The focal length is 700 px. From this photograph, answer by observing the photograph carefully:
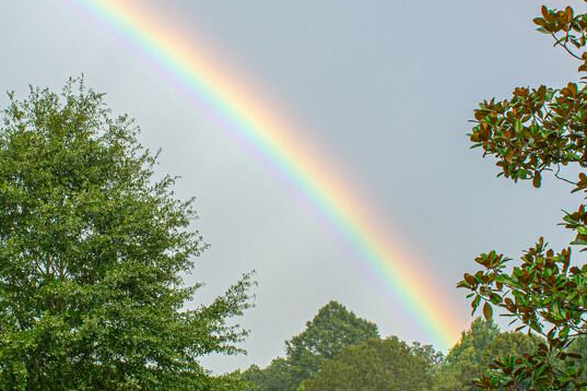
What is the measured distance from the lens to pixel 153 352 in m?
14.3

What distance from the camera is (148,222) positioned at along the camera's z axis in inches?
620

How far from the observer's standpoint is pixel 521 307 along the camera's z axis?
519 cm

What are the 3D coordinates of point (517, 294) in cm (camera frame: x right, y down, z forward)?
(155, 70, 520)

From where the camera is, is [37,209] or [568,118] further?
[37,209]

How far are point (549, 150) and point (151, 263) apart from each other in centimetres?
1169

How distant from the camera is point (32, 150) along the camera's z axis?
50.3ft

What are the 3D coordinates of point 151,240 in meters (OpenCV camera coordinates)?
(-3.39, 1.08, 16.23)

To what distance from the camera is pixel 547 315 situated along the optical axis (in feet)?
16.9

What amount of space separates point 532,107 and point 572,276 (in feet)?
4.86

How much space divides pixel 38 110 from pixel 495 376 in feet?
49.0

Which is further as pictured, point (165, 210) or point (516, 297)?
point (165, 210)

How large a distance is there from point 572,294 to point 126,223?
1144cm

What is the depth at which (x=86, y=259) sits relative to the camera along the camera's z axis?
49.7 feet

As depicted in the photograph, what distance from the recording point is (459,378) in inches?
3025

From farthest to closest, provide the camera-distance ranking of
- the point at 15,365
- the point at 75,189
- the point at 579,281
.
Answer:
the point at 75,189 → the point at 15,365 → the point at 579,281

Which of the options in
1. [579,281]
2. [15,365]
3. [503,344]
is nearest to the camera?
[579,281]

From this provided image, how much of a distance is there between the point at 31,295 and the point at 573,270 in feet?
40.0

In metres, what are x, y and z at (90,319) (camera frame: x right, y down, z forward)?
(-3.93, 2.40, 13.02)

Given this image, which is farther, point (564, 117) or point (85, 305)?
point (85, 305)

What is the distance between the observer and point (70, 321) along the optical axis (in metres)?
13.6

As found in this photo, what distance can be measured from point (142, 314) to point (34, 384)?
2.95m

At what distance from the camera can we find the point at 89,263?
49.7 ft
